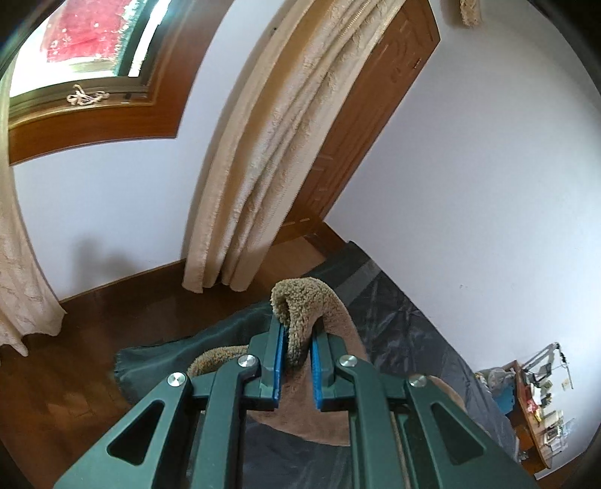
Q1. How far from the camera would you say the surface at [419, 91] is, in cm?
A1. 124.6 cm.

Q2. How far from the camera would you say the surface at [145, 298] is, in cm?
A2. 99.8 cm.

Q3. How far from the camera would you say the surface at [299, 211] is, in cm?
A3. 172.6 cm.

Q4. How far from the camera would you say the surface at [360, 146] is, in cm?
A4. 155.4 cm.

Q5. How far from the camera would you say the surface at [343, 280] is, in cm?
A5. 56.6 cm.

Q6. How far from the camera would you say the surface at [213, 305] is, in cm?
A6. 118.7 cm.

